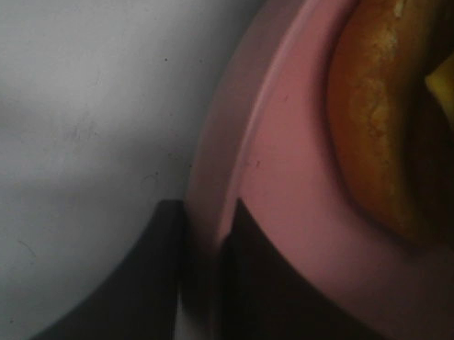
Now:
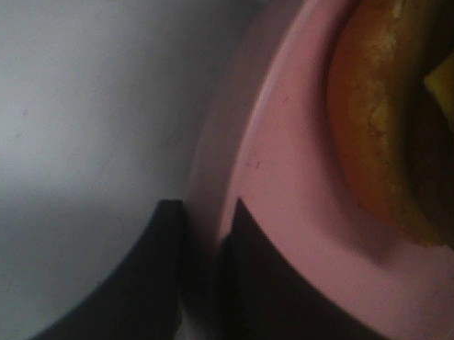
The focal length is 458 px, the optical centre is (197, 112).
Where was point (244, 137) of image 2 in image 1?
moved
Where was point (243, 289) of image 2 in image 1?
on the gripper
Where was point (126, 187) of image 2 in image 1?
[22, 202]
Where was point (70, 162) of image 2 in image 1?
out of view
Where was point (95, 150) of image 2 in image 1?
out of view
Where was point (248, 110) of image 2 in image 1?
moved
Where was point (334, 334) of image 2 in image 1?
on the gripper
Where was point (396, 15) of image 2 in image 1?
moved
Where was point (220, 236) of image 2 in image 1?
on the gripper
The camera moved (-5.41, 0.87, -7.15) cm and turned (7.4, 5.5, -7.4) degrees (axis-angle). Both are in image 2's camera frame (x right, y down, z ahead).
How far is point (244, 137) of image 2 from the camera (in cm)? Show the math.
Match in image 1: it moved, so can't triangulate
Depth by eye ≈ 9.8 cm
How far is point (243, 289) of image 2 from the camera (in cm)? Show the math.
Match in image 1: it moves with the camera, so can't triangulate
Depth by eye ≈ 7.6 cm
